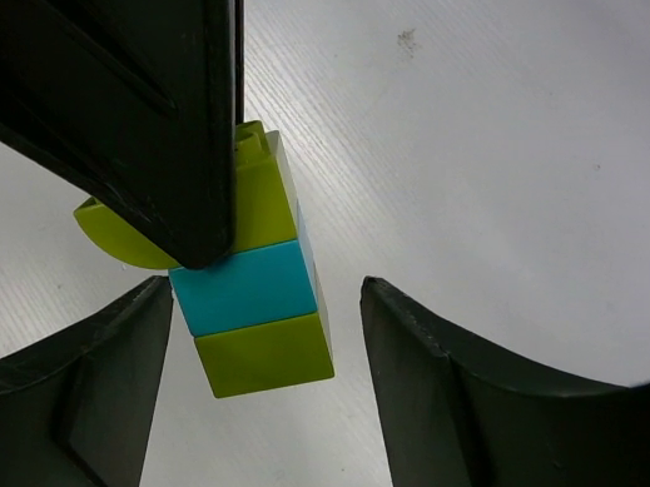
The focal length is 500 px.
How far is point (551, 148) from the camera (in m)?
0.302
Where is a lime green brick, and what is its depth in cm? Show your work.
Position in the image: (274, 354)
Endpoints: (204, 369), (326, 344)
Apparent span = √((326 - 204)² + (369 - 344)²) = 125 px
True span ≈ 3.1 cm
Distance from the camera = focal length × true span / apparent span = 500 × 3.1 / 125 = 12.4 cm
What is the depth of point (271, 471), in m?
0.273
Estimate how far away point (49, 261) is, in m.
0.294
